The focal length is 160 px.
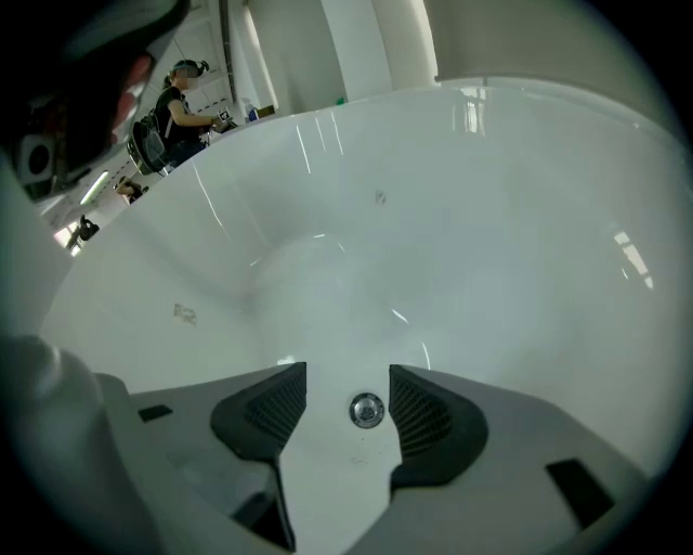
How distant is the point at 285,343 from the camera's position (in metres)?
0.420

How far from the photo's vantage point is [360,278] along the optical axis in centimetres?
48.8

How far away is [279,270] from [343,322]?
1.039ft

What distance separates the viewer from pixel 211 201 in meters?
0.481

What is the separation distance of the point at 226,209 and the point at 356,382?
0.725 m

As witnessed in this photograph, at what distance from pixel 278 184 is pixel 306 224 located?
0.191 m

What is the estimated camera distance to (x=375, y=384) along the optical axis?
1.119 ft

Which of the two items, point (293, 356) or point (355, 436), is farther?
point (293, 356)

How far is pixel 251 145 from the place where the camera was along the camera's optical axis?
0.472m

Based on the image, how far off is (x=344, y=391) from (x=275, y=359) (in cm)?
20.1

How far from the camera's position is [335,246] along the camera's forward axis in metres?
0.594

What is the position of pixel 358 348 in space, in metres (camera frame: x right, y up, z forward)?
(0.031, -0.162, 0.392)

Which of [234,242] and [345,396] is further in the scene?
[234,242]

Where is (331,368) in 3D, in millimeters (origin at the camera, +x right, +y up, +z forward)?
(-36, -208, 376)

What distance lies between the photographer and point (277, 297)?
50.4 centimetres

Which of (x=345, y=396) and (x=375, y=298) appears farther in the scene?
(x=375, y=298)

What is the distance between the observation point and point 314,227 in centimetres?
63.2
